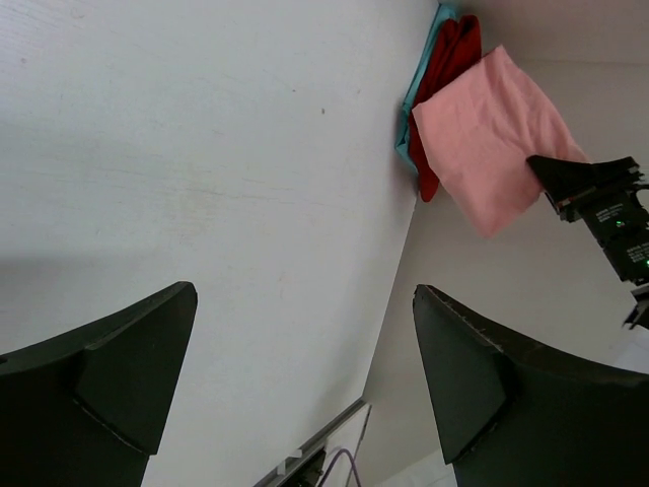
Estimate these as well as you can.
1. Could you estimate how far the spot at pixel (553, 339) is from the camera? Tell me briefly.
It's about 670 millimeters away.
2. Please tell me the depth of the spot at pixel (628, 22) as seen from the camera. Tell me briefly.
534 millimeters or so.
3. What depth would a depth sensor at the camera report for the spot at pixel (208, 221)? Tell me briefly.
About 317 millimeters.
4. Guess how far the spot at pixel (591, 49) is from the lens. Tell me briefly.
I'd say 609 millimeters.
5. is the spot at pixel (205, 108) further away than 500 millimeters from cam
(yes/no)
No.
